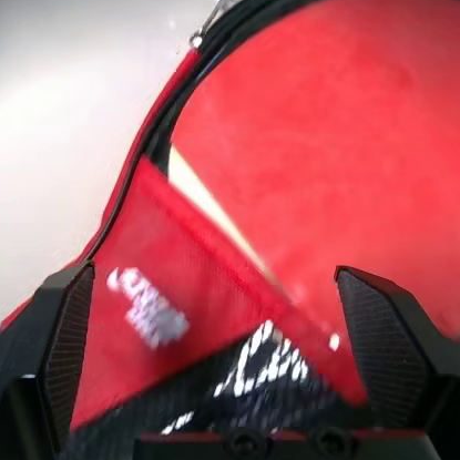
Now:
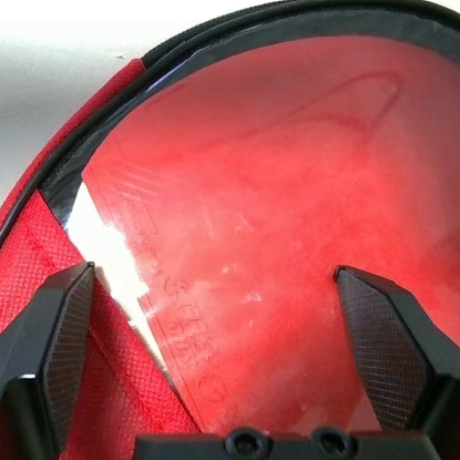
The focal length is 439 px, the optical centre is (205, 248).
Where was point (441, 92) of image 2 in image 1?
[433, 21]
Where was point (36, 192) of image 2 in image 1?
[142, 155]
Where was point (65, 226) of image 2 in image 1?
[165, 177]
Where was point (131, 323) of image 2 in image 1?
[224, 233]
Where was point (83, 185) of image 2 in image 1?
[173, 146]
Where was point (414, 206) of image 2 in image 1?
[425, 109]
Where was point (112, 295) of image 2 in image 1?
[207, 216]
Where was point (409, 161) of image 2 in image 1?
[415, 77]
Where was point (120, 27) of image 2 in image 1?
[177, 36]
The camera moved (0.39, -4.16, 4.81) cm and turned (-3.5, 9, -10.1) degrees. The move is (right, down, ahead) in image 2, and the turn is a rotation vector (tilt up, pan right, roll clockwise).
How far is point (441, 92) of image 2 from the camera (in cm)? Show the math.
Same point in image 1: (433, 21)
Lens distortion: small
Corrected for the turn = (433, 21) rotated by (3.5, -9, 10.1) degrees = (393, 40)
Disparity in y = 40 - 92 = -52 px
Pixels from centre = 40 - 248 = -208 px
Depth = (focal length × move down - pixels from centre × move ahead) / disparity = (439 × (-4.16) - (-208) × 4.81) / (-52) = (-1826.24 - (-1000.48)) / (-52) = -825.76 / (-52) = 15.9 cm
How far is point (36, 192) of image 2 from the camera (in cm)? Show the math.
Same point in image 1: (142, 155)
Lens distortion: small
Corrected for the turn = (142, 155) rotated by (3.5, -9, 10.1) degrees = (89, 107)
Disparity in y = 107 - 192 = -85 px
Pixels from centre = 107 - 248 = -141 px
Depth = (focal length × move down - pixels from centre × move ahead) / disparity = (439 × (-4.16) - (-141) × 4.81) / (-85) = (-1826.24 - (-678.21)) / (-85) = -1148.03 / (-85) = 13.5 cm
